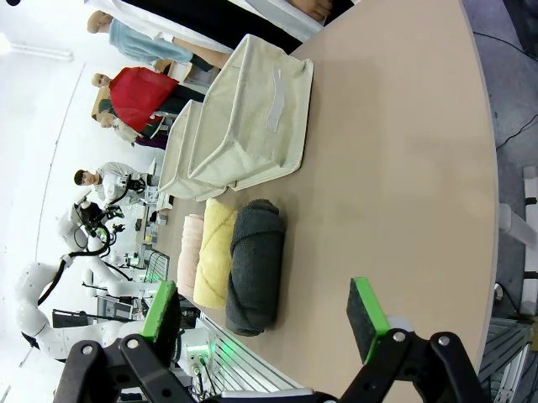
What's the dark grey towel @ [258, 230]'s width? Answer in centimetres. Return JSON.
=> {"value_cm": 7.4}
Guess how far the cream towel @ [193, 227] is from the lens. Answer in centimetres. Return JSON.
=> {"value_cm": 77.9}
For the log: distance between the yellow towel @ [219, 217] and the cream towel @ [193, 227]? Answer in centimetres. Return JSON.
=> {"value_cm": 19.4}
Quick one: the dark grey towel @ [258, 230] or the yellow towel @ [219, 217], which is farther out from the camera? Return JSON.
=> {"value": "yellow towel"}
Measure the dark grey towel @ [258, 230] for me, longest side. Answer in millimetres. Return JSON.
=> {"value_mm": 213}
